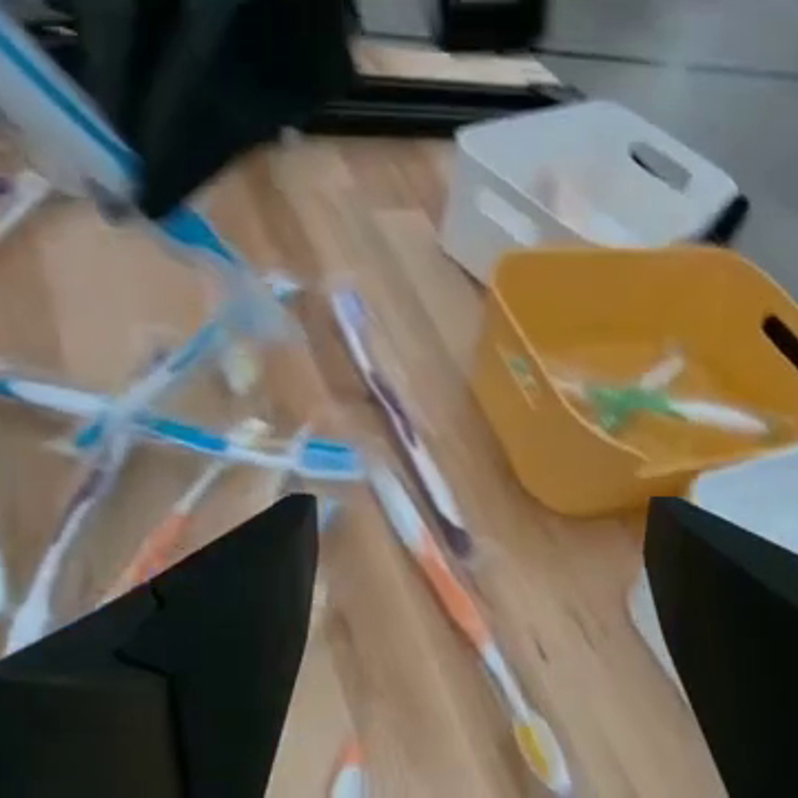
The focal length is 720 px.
- Swinging the camera right or left: which one points it more at the orange bin seen at (599, 311)?
- Right.
- To get the orange bin seen at (599, 311) more centred, should the arm rotate the camera a bit right?
- Yes.
